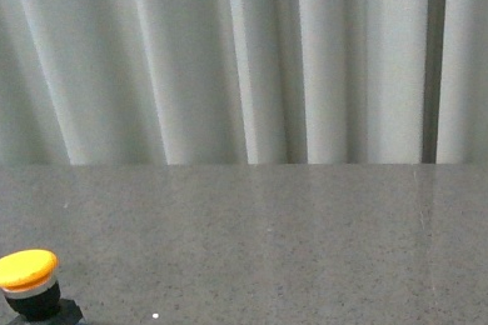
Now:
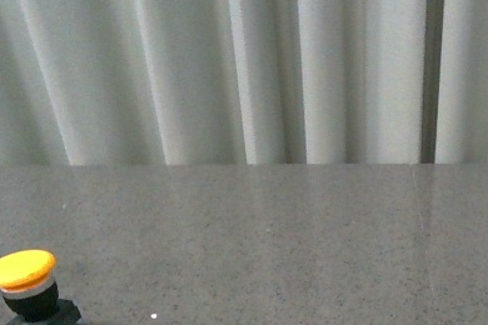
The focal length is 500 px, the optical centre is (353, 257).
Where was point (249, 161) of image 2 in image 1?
[250, 161]
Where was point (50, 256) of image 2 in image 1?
[52, 256]
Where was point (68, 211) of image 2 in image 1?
[69, 211]
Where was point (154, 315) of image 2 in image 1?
[156, 315]
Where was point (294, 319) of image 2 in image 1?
[296, 319]
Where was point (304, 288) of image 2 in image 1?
[306, 288]
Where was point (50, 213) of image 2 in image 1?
[51, 212]
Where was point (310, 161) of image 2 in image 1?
[312, 161]
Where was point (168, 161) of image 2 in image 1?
[169, 161]
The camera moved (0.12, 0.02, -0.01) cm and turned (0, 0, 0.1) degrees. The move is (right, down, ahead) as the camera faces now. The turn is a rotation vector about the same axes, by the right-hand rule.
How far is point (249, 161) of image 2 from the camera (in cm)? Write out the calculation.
Match in image 1: (250, 161)
Lens distortion: small
Corrected for the turn = (250, 161) rotated by (0, 0, -0.1) degrees = (250, 161)
Disparity in x = 250 − 249 = 1 px, too small to triangulate
Depth ≈ 70.4 cm
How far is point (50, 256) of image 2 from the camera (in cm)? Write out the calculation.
Match in image 1: (52, 256)
Lens distortion: small
Corrected for the turn = (52, 256) rotated by (0, 0, -0.1) degrees = (52, 257)
Disparity in x = 52 − 50 = 2 px, too small to triangulate
Depth ≈ 31.4 cm
